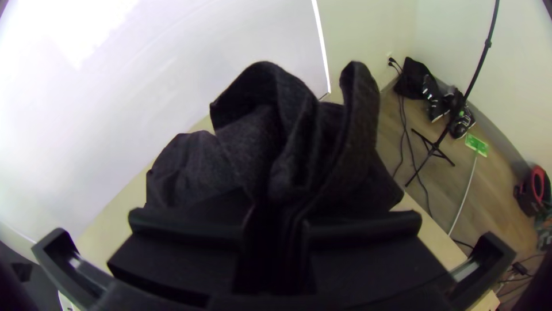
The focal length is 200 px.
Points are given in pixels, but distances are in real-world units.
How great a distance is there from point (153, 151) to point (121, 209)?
22.2 centimetres

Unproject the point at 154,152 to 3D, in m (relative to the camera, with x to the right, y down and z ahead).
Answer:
(-0.390, 0.067, 0.547)

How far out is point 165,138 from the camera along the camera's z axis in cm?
54.5

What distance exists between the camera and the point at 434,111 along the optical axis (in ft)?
3.620

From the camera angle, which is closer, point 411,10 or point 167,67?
point 167,67

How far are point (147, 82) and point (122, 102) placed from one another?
0.305 feet

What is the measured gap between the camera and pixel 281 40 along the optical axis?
58.4cm

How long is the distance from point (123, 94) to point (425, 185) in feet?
5.151

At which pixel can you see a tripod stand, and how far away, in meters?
(435, 145), 0.873 meters

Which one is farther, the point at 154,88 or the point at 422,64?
the point at 422,64

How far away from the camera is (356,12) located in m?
0.675

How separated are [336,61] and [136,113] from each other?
781 millimetres

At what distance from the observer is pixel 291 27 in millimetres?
570

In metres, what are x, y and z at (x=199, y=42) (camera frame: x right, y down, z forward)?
(-0.200, -0.232, 0.447)

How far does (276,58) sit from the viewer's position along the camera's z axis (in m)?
0.618

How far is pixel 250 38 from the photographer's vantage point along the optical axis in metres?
0.523

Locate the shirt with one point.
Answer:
(247, 144)

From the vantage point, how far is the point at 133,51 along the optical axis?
358 millimetres

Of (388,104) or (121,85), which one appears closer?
(121,85)
